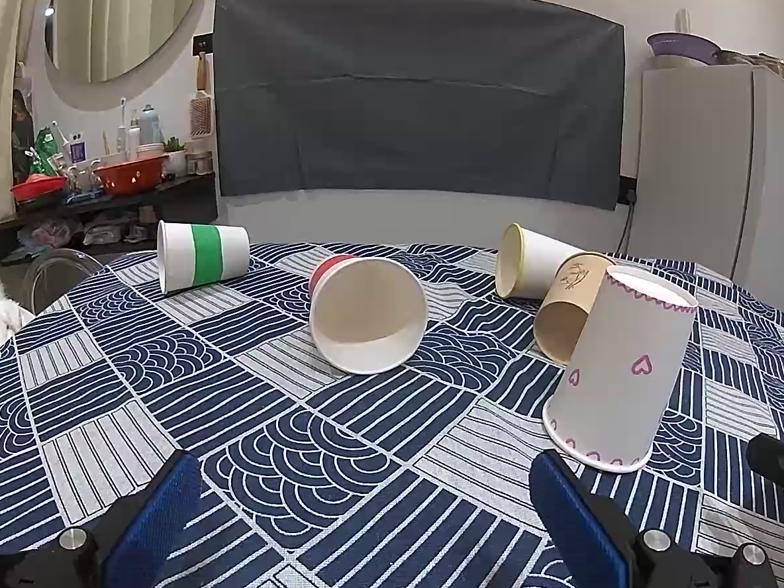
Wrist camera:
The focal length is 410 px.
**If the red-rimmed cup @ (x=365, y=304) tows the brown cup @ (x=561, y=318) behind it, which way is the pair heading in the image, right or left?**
left

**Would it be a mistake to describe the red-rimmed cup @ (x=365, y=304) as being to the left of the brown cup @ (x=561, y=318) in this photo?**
no

